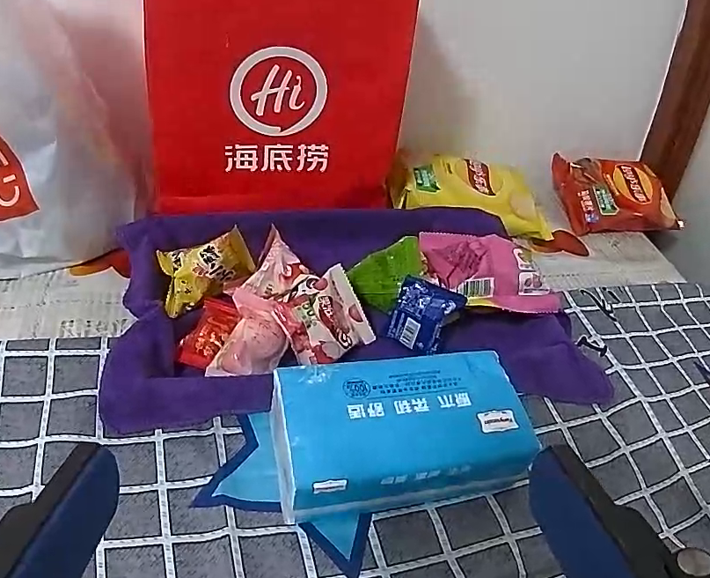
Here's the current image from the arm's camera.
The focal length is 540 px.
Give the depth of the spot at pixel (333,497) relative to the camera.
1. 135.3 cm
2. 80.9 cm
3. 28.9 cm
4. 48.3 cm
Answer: 3. 28.9 cm
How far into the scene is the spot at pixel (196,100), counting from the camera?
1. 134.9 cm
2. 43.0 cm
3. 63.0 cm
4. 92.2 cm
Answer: 2. 43.0 cm
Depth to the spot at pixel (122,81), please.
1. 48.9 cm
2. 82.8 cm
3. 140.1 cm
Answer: 1. 48.9 cm
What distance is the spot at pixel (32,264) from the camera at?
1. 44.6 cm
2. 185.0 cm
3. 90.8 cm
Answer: 1. 44.6 cm
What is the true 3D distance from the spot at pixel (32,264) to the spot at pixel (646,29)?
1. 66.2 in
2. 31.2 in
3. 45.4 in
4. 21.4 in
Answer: 2. 31.2 in
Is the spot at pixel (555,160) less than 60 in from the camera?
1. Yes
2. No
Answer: 1. Yes
